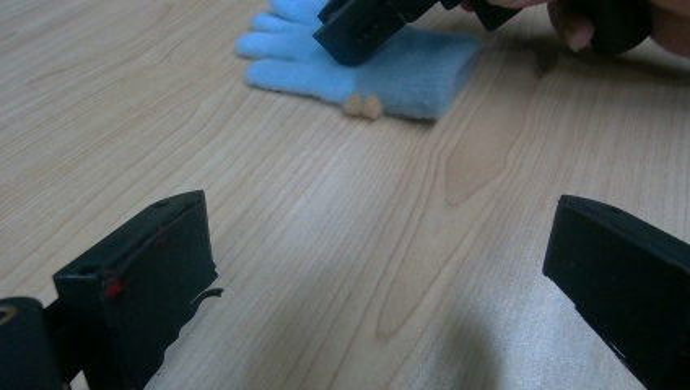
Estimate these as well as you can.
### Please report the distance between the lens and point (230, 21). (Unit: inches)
8.8 in

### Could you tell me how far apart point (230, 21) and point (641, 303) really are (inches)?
9.6 in

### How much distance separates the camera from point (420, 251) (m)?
0.129 m

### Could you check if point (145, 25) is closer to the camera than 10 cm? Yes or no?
no

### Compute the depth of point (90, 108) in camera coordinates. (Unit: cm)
17.8 cm

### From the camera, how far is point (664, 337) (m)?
0.061 m

